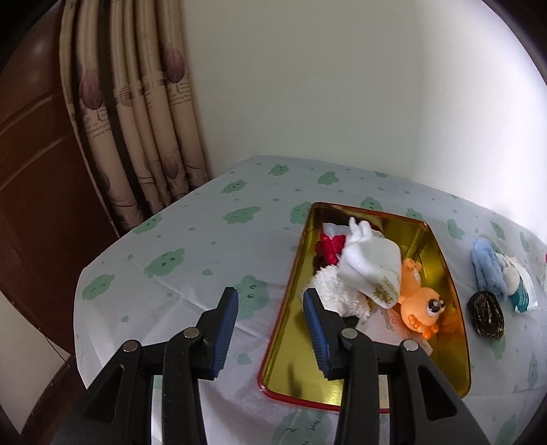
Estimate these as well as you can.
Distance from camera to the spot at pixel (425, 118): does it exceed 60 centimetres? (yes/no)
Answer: no
